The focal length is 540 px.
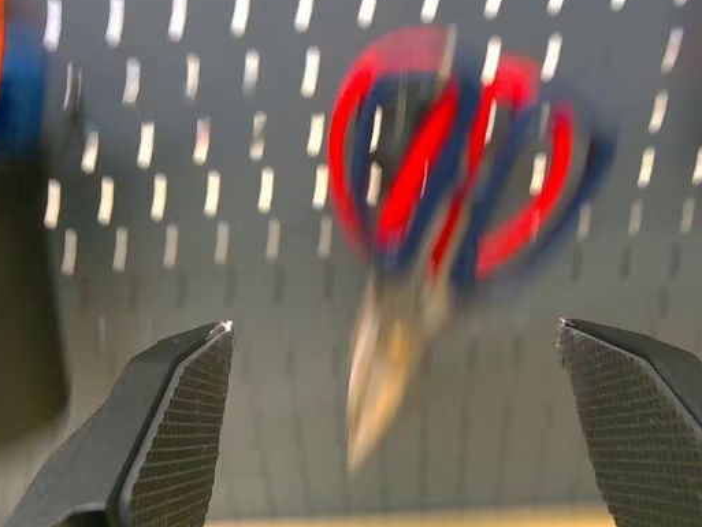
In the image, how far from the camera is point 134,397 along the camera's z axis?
2.76 inches

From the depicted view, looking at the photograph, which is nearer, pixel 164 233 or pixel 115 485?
pixel 115 485

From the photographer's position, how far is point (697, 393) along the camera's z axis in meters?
0.07

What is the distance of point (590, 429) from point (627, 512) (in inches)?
0.65

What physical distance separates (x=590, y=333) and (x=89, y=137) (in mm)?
189

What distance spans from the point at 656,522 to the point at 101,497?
2.87 inches

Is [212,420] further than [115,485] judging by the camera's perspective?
Yes

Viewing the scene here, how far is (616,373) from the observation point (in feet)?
0.28

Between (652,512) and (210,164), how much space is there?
18.2 cm

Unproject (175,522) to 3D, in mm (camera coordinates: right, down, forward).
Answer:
(-23, 35, 70)

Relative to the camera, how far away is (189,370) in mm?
79

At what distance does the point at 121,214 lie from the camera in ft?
0.70

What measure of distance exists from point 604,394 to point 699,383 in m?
0.02

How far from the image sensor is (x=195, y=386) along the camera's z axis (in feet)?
0.27

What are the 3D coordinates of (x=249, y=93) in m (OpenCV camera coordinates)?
(-0.037, -0.062, 0.201)

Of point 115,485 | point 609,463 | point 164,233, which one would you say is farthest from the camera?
point 164,233

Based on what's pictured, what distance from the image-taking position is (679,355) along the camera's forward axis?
77 millimetres

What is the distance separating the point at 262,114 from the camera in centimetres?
20.3

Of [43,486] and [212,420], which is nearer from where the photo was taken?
[43,486]

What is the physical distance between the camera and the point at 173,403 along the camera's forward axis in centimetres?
7.2

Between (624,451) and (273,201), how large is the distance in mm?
159

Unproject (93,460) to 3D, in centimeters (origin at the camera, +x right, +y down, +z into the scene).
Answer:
(-3.0, 2.3, 6.1)

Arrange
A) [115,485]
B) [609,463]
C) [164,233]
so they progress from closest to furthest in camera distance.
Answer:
[115,485] < [609,463] < [164,233]
